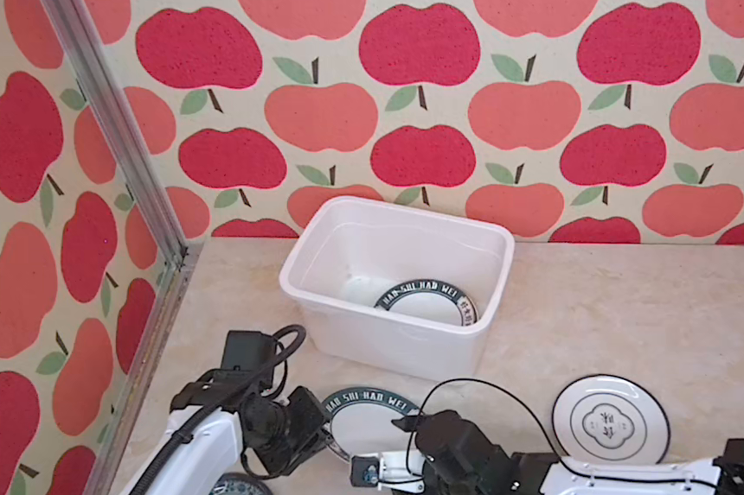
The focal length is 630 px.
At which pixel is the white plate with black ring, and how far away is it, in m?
(599, 418), 0.993 m
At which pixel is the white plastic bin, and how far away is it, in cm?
(341, 254), 108.7 cm
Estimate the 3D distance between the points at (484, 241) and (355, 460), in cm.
45.3
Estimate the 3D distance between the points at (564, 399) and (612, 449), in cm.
10.5
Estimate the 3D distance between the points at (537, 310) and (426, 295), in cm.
20.1
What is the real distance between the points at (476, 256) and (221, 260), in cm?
51.2
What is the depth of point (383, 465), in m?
0.730
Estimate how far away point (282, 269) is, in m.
0.961
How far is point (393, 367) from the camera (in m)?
1.048
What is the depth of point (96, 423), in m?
1.006
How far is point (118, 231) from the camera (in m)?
1.075
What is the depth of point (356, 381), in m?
1.057
